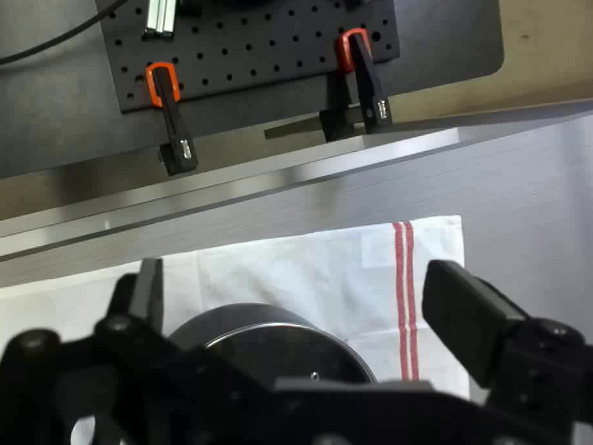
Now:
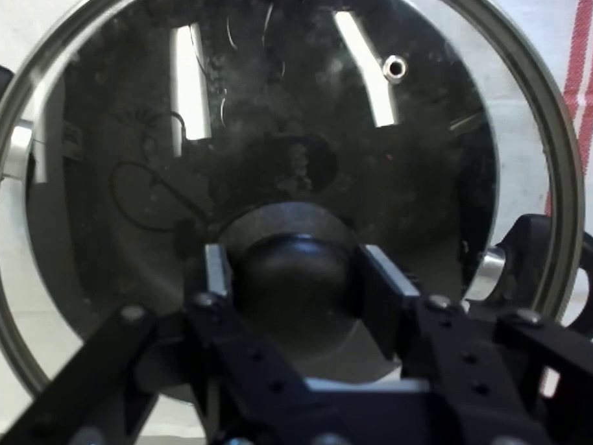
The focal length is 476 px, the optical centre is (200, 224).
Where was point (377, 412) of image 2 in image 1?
on the gripper
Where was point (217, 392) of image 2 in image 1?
on the gripper
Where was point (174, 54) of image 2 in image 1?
hidden
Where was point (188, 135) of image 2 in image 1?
hidden
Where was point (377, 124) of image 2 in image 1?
hidden
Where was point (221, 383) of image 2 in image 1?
on the gripper
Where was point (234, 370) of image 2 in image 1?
on the gripper
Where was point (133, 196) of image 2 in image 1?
out of view
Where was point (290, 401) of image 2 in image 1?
on the gripper
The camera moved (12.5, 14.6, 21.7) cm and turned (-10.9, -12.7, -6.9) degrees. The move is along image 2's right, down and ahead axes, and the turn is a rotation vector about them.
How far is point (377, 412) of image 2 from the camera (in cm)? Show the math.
In image 1: it moves with the camera, so can't triangulate
Estimated depth ≈ 9.0 cm
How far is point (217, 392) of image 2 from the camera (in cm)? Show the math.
In image 1: it moves with the camera, so can't triangulate
Estimated depth ≈ 10.4 cm
